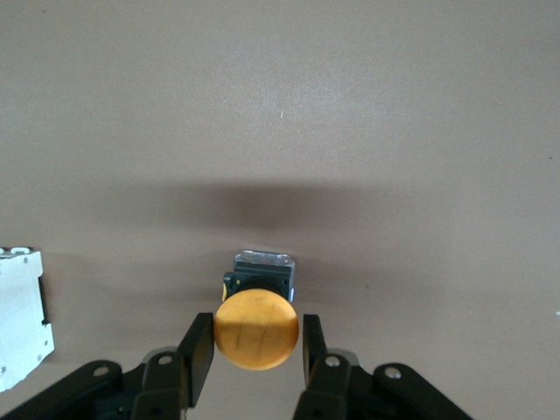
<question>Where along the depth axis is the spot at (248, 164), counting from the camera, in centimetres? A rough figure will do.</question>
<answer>approximately 21 cm</answer>
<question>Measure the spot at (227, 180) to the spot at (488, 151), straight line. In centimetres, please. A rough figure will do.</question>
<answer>approximately 17 cm</answer>
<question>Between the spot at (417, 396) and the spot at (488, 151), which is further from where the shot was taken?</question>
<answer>the spot at (488, 151)</answer>
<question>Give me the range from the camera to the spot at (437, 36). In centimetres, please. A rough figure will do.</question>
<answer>approximately 20 cm</answer>
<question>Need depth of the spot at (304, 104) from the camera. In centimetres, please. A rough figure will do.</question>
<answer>approximately 21 cm</answer>
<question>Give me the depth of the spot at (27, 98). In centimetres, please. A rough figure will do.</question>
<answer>approximately 21 cm</answer>
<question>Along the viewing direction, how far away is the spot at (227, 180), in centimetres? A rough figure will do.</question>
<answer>approximately 22 cm</answer>
